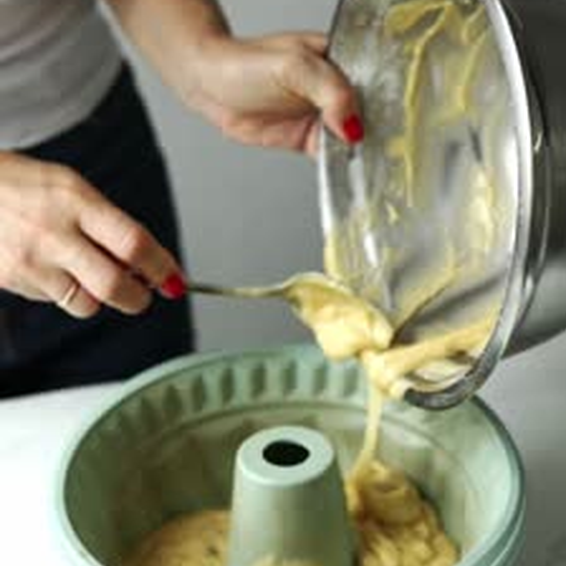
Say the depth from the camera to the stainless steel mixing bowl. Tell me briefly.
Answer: Roughly 1.26 meters.
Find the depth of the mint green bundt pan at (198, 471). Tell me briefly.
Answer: I'd estimate 1.26 meters.
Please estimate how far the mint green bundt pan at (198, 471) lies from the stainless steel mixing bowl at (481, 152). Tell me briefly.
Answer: Looks like 0.23 meters.
